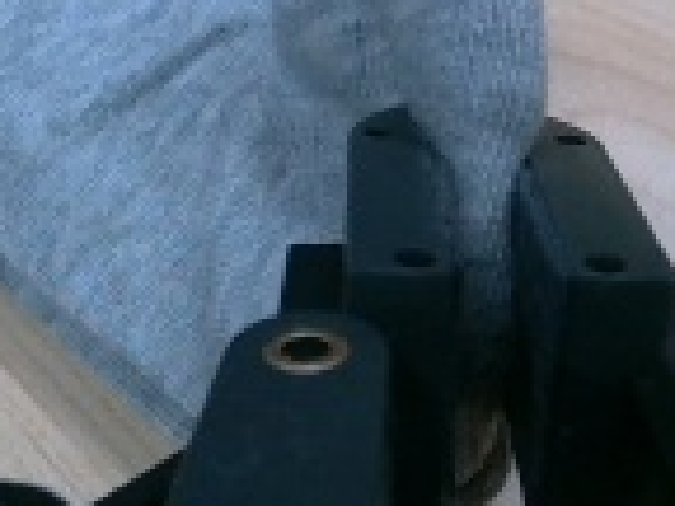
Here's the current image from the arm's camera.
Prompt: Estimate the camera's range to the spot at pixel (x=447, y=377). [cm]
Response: approximately 7.5 cm

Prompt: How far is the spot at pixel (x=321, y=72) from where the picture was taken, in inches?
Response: approximately 4.0 in

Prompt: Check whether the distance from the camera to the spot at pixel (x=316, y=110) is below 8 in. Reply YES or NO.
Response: YES

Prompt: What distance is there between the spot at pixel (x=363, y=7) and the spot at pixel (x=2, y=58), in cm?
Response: approximately 5.4 cm

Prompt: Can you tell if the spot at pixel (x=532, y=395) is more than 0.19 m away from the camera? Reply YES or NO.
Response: NO

